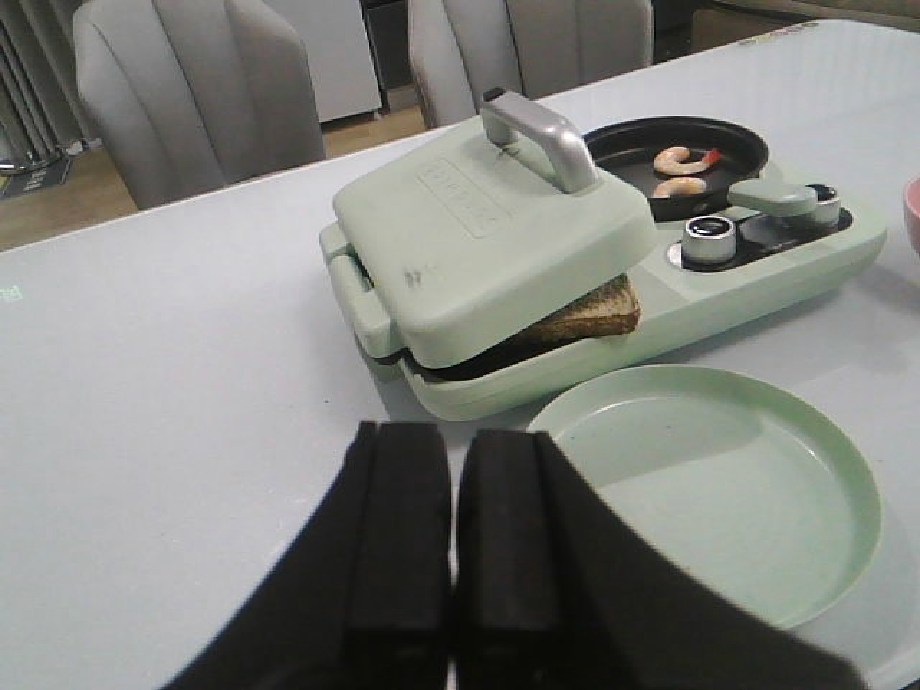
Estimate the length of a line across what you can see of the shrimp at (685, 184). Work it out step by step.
Actual size ≈ 3.9 cm
Opposite edges: (653, 190), (704, 182)
Apparent size = sqrt((704 - 653)^2 + (190 - 182)^2) = 52 px
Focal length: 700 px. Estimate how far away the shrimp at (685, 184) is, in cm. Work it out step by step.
Distance = focal length * actual size / apparent size = 700 * 3.9 / 52 = 52.5 cm
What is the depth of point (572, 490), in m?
0.09
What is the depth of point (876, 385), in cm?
43.7
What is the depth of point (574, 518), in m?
0.09
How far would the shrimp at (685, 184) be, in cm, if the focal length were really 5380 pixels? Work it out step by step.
Distance = focal length * actual size / apparent size = 5380 * 3.9 / 52 = 403.5 cm
